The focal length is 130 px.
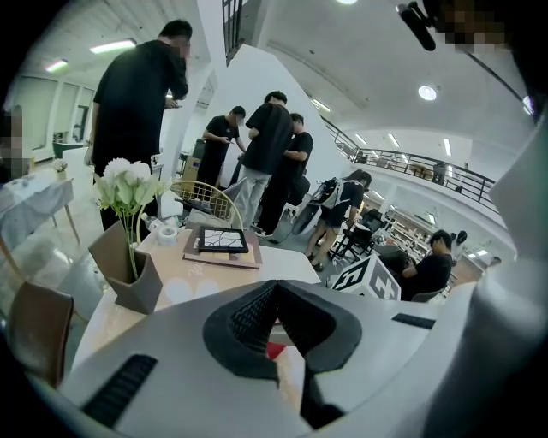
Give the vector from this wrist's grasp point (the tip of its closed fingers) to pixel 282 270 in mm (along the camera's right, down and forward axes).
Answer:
(17, 133, 322)

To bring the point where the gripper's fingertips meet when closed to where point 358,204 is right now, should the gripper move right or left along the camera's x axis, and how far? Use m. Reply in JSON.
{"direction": "right", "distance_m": 0.930}

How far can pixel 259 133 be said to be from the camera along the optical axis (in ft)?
3.268

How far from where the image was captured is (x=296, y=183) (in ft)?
5.369

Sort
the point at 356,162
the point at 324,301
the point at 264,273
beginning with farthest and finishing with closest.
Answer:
1. the point at 356,162
2. the point at 264,273
3. the point at 324,301

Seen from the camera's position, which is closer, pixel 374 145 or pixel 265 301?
pixel 265 301

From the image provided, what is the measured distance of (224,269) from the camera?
347mm

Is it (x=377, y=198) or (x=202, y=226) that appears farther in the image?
(x=377, y=198)

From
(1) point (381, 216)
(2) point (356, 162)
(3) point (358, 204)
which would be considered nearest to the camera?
(3) point (358, 204)

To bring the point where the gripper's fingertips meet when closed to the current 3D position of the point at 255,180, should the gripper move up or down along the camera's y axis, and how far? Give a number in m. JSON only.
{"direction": "up", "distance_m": 0.430}

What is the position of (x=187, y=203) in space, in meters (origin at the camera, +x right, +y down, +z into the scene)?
(-0.466, -0.077, 0.606)

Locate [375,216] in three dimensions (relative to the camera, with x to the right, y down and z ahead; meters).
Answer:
(2.297, -0.038, 2.521)

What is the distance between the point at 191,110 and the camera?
1414mm

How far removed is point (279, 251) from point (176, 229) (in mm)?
391

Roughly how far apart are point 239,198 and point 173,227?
930 millimetres

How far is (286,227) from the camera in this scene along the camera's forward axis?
8.257 feet

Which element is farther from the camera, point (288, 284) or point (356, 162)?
point (356, 162)

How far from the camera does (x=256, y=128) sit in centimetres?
97.4

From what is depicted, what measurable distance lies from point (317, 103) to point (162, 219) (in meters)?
5.632

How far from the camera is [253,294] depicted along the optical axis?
7.9 cm

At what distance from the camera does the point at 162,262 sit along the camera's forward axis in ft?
0.881

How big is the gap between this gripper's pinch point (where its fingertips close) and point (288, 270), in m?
0.365

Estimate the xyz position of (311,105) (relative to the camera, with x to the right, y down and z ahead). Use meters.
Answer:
(0.909, -2.822, 2.575)

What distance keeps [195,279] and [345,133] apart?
6.085 m

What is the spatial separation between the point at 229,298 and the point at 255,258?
33.3 cm

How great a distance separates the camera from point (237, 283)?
32.1 cm

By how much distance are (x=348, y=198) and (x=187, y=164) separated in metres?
2.331
